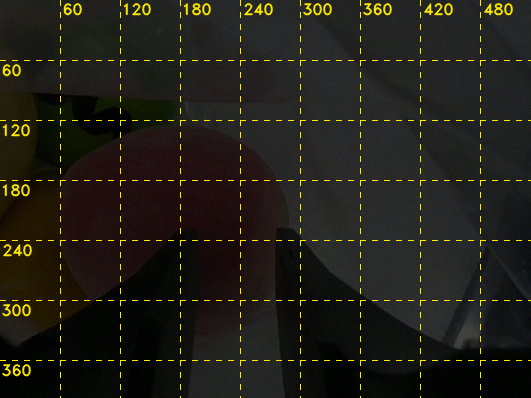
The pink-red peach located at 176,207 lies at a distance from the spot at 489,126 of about 19.5 cm.
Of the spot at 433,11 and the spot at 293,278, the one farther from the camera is the spot at 433,11.
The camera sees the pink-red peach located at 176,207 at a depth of 16.1 cm.
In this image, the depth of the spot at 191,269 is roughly 12.9 cm.
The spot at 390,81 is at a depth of 29.0 cm.
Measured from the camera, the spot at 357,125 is 28.1 cm away.
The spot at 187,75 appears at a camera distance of 27.2 cm.
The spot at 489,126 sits 28.7 cm from the camera.
